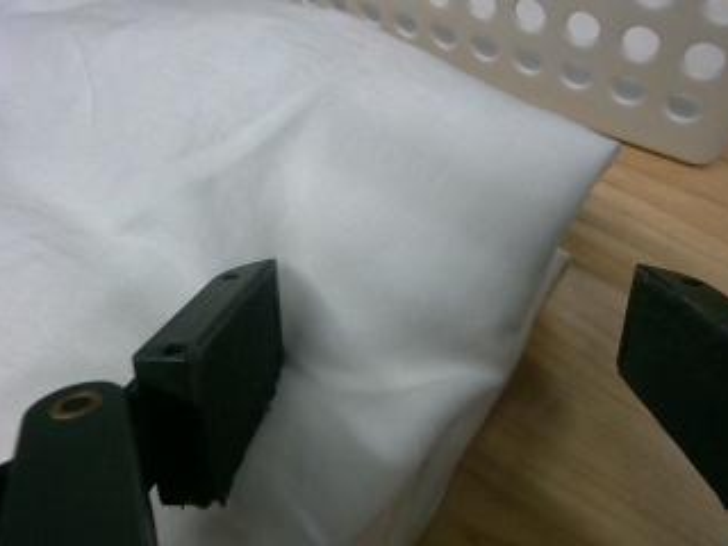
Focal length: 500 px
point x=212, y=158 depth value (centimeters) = 14.6
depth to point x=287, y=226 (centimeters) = 11.5
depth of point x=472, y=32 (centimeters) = 14.9
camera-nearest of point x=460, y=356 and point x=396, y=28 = point x=460, y=356
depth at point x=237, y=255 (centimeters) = 12.4
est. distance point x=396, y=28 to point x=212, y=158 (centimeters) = 7.8
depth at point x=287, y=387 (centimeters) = 10.1
